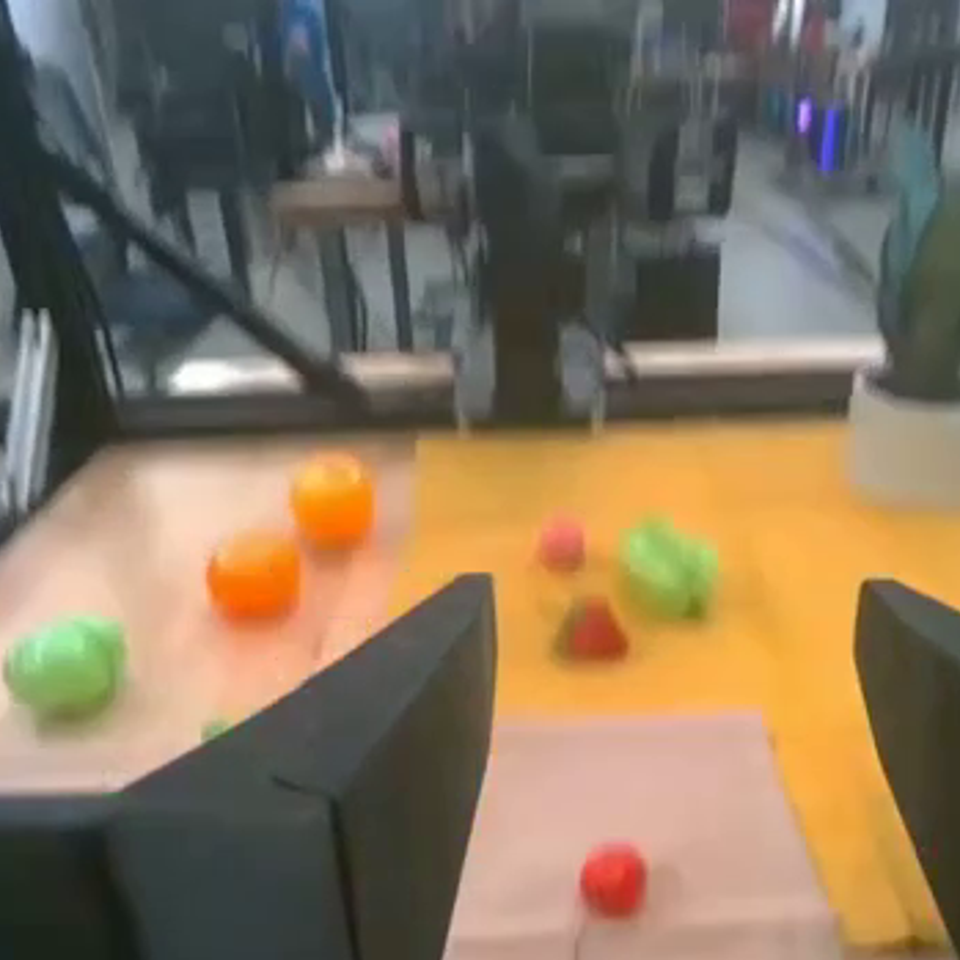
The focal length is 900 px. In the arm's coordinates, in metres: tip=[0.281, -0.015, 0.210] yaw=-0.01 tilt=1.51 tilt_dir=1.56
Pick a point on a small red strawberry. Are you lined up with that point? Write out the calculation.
Small red strawberry: pixel (595, 642)
Spot straight below the gripper: below the image
Error right in the image ≈ -0.006 m
Error up in the image ≈ 0.294 m
Image right, in the arm's axes = (cos(yaw), sin(yaw)) = (cos(-0.01), sin(-0.01)) = (1.000, -0.010)
Image up, in the arm's axes = (-sin(yaw), cos(yaw)) = (0.010, 1.000)
Move = error right × image right + error up × image up = -0.006 × (1.000, -0.010) + 0.294 × (0.010, 1.000) = (-0.003, 0.294) m
New position = tip + move = (0.281, -0.015) + (-0.003, 0.294) = (0.278, 0.279) m
Length of the move = √((-0.003)² + 0.294²) = 0.294 m
Lined up (within 0.02 m)? 0.294 ≥ 0.02, so no
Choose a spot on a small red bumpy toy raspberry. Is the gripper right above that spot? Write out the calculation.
Small red bumpy toy raspberry: pixel (614, 876)
Spot straight below the gripper: below the image
Error right in the image ≈ -0.001 m
Error up in the image ≈ 0.150 m
Image right, in the arm's axes = (cos(yaw), sin(yaw)) = (cos(-0.01), sin(-0.01)) = (1.000, -0.010)
Image up, in the arm's axes = (-sin(yaw), cos(yaw)) = (0.010, 1.000)
Move = error right × image right + error up × image up = -0.001 × (1.000, -0.010) + 0.150 × (0.010, 1.000) = (0.001, 0.150) m
New position = tip + move = (0.281, -0.015) + (0.001, 0.150) = (0.282, 0.135) m
Length of the move = √(0.001² + 0.150²) = 0.150 m
Lined up (within 0.02 m)? 0.150 ≥ 0.02, so no
